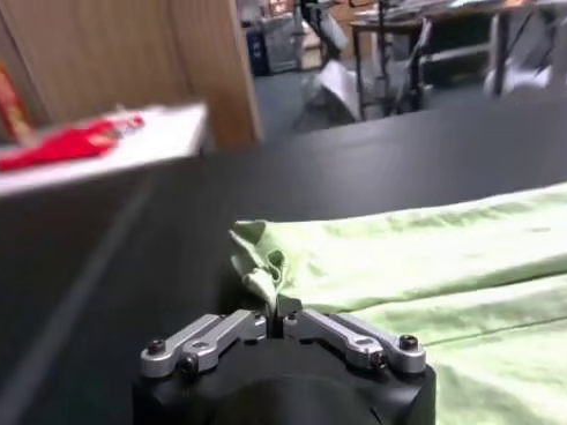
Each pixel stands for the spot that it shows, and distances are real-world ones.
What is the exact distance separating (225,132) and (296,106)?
302.3 centimetres

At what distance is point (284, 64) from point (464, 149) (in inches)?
236.73

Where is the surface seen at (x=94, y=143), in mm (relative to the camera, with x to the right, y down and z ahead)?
(-378, -137, 729)

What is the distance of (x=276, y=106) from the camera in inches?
163.79

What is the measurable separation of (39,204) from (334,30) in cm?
349.5

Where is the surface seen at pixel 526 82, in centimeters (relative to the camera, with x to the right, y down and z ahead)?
(152.9, -82.0, 250.3)

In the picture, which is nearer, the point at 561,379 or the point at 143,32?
the point at 561,379

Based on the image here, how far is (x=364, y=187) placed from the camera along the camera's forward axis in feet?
1.333

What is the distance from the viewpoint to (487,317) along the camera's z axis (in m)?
0.252

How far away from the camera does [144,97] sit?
1.312 m

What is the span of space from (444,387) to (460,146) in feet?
1.034

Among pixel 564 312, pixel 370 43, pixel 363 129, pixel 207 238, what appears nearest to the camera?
pixel 564 312

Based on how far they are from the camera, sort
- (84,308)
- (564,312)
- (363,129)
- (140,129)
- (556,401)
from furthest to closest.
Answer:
(140,129), (363,129), (84,308), (564,312), (556,401)

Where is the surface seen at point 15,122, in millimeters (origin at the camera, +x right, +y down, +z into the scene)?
(-790, -263, 1057)

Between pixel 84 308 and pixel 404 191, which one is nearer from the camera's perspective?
pixel 84 308

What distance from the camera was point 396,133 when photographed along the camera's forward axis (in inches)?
20.80

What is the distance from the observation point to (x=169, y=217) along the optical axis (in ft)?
1.377

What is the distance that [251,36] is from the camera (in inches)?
247.26

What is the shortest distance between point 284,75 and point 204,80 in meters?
4.860

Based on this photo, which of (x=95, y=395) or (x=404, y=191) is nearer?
(x=95, y=395)

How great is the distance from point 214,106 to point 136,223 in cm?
84.2

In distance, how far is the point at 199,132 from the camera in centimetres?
80.8

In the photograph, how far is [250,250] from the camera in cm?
29.4
